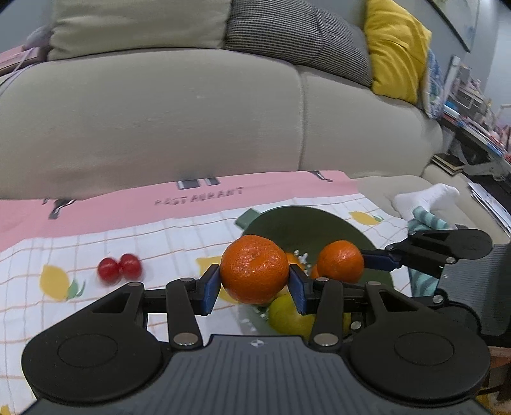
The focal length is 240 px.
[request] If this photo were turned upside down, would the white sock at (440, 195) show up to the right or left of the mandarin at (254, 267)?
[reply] Left.
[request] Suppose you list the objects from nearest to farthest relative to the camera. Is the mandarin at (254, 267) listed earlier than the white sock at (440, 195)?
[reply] Yes.
